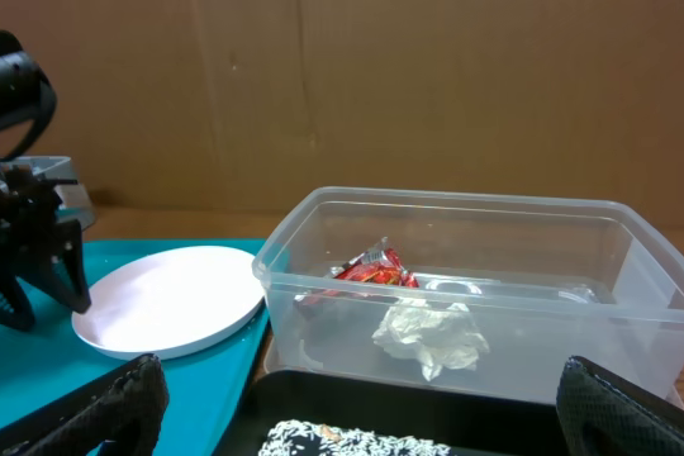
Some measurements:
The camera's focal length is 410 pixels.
The axial distance from the jaws to the white plate seen at (179, 298) is 0.29m.
Distance from the claw tips to the tissue seen at (427, 335) is estimated at 0.21m.
The off-center distance of the white plate seen at (179, 298) from the gripper centerline is 0.19m to the left.
